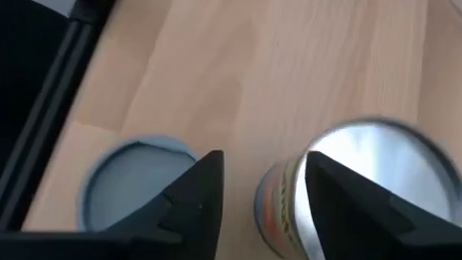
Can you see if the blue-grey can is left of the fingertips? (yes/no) yes
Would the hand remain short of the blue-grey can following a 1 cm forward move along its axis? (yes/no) yes
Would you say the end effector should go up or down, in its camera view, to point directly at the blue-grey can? Head down to aim at the blue-grey can.
